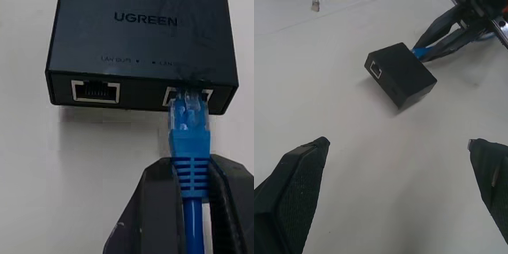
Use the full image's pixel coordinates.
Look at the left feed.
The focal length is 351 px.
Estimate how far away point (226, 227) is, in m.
0.070
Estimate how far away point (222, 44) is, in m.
0.106
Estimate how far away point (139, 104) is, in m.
0.108
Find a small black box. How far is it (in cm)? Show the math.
Pixel: (139, 36)
Edge pixels: (51, 33), (233, 45)
Size in the image = √((233 - 51)² + (45 - 33)²) = 182 px
Physical size ≈ 5.4 cm
Depth = focal length × physical size / size in the image = 351 × 5.4 / 182 = 10.4 cm
